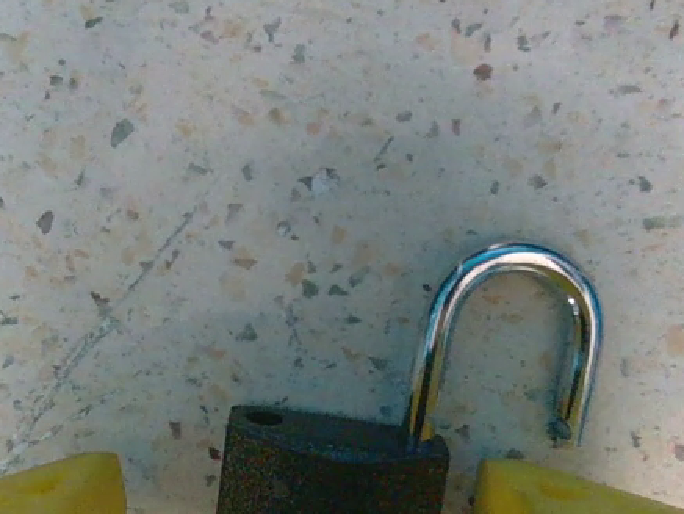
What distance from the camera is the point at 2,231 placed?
3.66 inches

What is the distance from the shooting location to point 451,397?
0.308ft

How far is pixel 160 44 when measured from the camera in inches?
3.53

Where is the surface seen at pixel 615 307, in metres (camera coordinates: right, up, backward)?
(0.040, -0.007, -0.092)

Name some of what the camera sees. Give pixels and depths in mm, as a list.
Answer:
- open shackle [512, 257]: 87 mm
- bench [179, 79]: 90 mm

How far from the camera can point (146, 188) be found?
9.2 cm

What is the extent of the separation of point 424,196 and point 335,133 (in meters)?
0.016

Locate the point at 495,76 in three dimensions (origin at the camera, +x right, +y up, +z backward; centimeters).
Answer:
(2.2, 2.6, -8.9)

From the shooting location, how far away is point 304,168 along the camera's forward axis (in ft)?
0.298

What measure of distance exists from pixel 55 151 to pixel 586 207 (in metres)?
0.080

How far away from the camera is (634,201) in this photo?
0.090 meters

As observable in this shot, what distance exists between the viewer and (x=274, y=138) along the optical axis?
9.1 centimetres

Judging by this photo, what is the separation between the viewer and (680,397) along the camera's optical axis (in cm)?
9.3

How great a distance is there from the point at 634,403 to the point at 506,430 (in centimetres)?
1.9

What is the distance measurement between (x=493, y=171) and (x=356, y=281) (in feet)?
0.084
